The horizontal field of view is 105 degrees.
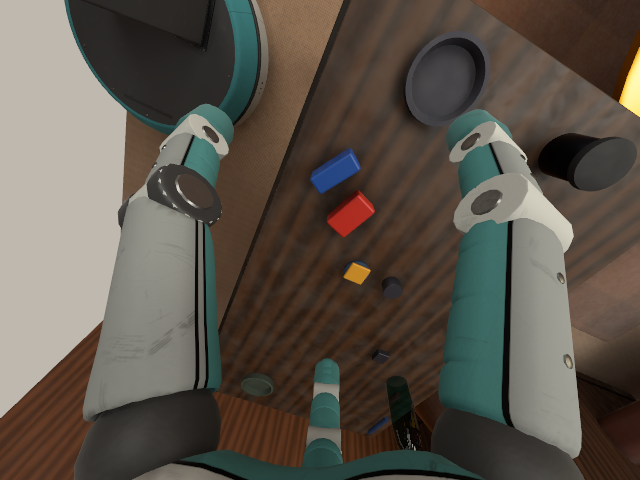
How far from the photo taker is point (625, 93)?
0.605 m

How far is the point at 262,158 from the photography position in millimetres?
1180

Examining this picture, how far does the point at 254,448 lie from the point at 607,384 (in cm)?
259.1

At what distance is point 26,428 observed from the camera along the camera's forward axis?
116.4cm

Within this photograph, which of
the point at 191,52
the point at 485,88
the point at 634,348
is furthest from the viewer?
the point at 634,348

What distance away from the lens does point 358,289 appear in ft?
1.689

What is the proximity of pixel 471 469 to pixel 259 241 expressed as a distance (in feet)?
1.503

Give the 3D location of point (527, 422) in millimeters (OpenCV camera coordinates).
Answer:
(28, 25, 33)

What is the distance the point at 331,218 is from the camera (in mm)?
406

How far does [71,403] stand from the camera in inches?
50.87

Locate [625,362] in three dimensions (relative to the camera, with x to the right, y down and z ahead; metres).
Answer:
(2.156, 0.865, 1.741)

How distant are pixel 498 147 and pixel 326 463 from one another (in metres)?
0.140

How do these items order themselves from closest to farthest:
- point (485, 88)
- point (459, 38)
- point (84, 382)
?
point (459, 38) < point (485, 88) < point (84, 382)

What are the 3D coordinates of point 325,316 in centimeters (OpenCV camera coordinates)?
(1.3, 17.4, 56.1)

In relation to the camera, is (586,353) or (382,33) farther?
(586,353)

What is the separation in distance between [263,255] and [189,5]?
0.687 m

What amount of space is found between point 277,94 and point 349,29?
0.845 m

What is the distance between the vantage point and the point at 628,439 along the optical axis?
1318mm

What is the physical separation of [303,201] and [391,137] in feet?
0.556

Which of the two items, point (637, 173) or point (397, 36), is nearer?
point (397, 36)

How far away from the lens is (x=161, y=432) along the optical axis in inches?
1.35

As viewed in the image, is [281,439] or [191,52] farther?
[281,439]

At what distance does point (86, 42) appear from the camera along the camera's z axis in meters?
0.776
